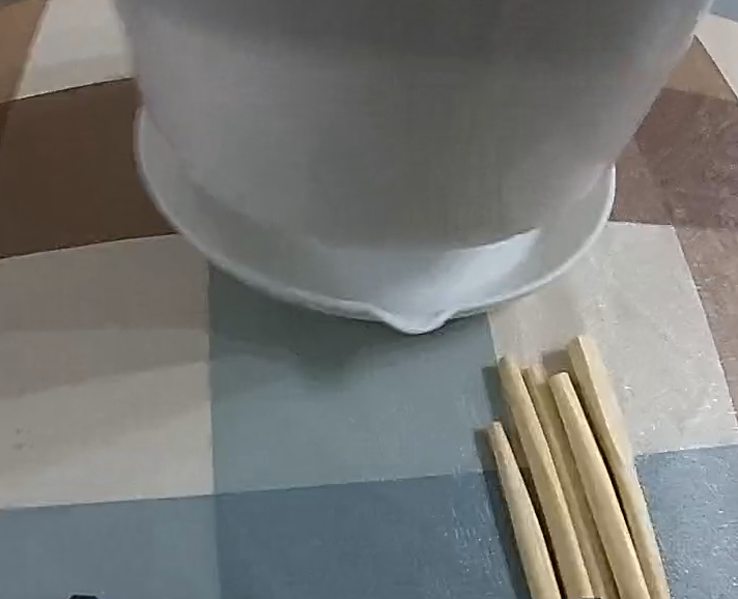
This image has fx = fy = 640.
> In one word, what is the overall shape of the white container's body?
Round
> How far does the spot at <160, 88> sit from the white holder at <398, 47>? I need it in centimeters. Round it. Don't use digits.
four centimetres
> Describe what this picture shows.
A white container with a wide lipped base stands on a patterned surface, with several pale wooden sticks lying nearby.
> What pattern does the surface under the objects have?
It has a pattern of large checks in blue-grey, cream and brown.
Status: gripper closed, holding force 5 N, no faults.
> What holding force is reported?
5 N
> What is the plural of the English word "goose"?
Geese
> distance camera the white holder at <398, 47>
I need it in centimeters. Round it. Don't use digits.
seven centimetres
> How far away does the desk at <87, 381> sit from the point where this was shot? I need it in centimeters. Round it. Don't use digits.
thirteen centimetres
